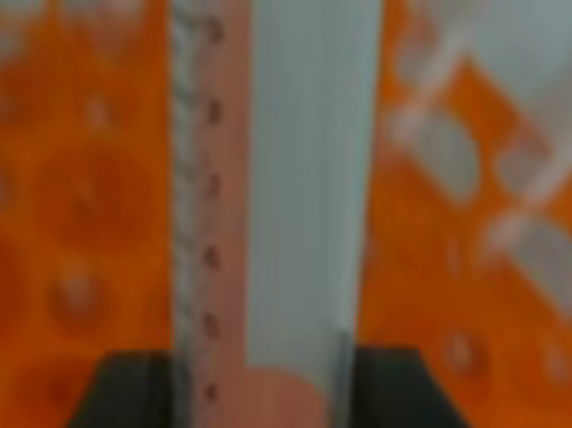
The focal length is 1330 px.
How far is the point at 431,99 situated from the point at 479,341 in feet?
0.191

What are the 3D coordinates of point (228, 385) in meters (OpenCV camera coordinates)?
(-0.005, 0.014, 0.109)

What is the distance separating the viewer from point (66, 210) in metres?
0.283

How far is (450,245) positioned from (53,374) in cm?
9.8

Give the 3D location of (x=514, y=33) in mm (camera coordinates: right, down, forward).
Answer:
(69, -55, 407)

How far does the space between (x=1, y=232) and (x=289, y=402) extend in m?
0.178

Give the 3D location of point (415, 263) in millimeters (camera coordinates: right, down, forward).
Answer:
(29, 11, 307)

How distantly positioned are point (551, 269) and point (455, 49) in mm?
56

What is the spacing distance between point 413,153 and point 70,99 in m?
0.083

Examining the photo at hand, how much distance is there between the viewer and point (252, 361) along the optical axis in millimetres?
108

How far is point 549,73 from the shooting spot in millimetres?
404

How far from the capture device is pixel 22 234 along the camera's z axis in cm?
27.8

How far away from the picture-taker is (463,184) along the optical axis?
318mm

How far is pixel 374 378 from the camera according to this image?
0.111 metres

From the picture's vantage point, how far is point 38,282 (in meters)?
0.275

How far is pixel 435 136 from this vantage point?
0.321 metres

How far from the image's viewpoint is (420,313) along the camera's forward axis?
30.1 centimetres
